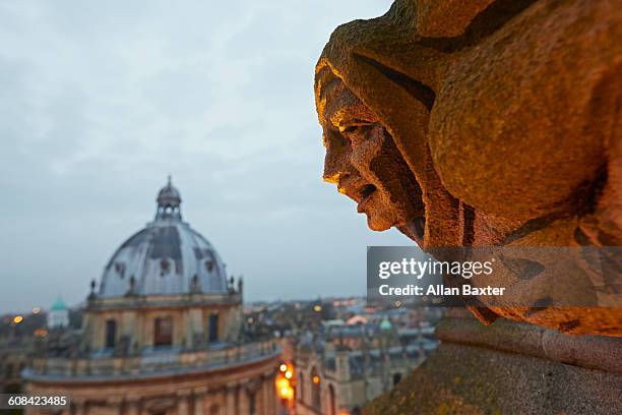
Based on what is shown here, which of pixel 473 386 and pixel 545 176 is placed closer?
pixel 545 176

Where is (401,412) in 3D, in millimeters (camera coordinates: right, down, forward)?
(818, 1841, 3336)

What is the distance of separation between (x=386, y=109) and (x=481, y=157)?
579 millimetres

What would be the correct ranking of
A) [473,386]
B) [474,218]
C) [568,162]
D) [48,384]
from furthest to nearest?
[48,384]
[473,386]
[474,218]
[568,162]

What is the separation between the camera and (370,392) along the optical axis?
27.1 meters

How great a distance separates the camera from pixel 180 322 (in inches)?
1133

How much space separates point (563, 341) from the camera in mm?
2281

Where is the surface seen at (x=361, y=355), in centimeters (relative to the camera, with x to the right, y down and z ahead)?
(406, 1194, 2995)

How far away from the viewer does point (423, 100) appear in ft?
5.46

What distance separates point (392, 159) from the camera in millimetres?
1942

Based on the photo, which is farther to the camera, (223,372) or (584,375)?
(223,372)

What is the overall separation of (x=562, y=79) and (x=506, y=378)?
2.42 meters

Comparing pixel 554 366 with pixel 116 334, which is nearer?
pixel 554 366

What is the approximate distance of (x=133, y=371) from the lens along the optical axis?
82.1 feet

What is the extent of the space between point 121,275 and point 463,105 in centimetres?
3365

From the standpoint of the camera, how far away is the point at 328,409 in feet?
94.7

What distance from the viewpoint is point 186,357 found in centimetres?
2638

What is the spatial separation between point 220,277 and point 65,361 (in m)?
12.4

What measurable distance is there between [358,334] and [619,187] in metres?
44.8

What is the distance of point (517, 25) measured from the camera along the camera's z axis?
47.1 inches

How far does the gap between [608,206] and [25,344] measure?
62.4m

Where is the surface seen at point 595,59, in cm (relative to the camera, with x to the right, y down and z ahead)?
(74, -39, 97)

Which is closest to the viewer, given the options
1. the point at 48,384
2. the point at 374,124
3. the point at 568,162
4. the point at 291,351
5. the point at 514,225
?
the point at 568,162
